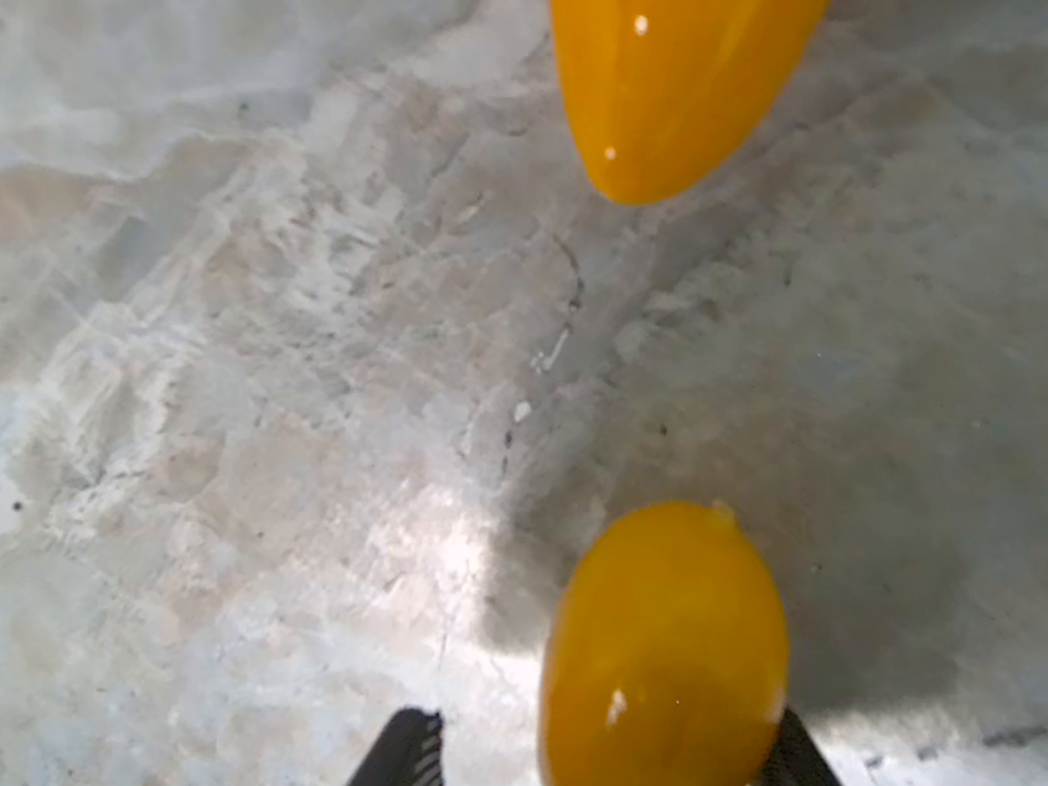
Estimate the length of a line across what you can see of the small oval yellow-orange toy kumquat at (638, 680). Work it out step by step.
Actual span ≈ 2.4 cm
Edge pixels: (543, 673), (783, 692)
Span in pixels = √((783 − 543)² + (692 − 673)²) = 241 px
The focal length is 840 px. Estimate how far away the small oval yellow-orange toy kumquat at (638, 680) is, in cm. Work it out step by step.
Distance = focal length × actual span ÷ span in pixels = 840 × 2.4 ÷ 241 = 8.4 cm
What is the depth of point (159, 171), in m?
0.100
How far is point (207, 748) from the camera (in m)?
0.123
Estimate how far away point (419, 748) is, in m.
0.088
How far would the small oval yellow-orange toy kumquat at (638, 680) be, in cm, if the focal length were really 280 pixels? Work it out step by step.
Distance = focal length × actual span ÷ span in pixels = 280 × 2.4 ÷ 241 = 2.8 cm
